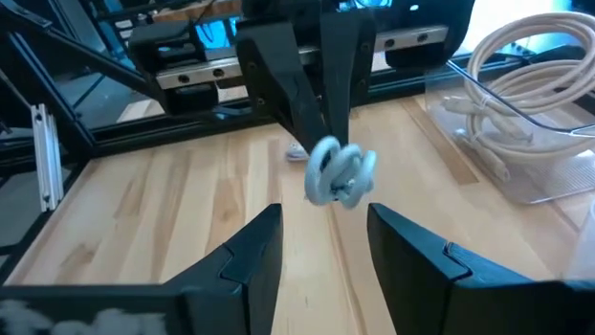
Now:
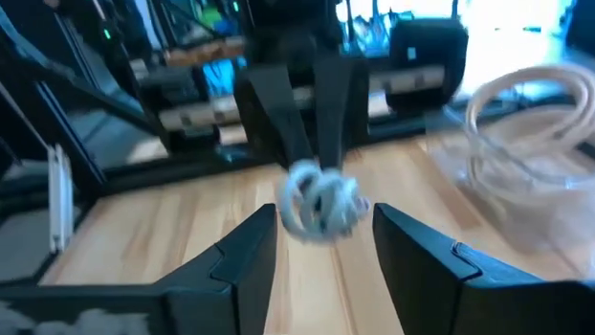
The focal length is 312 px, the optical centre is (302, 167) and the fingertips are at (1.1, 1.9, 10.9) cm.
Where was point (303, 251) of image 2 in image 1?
[300, 207]
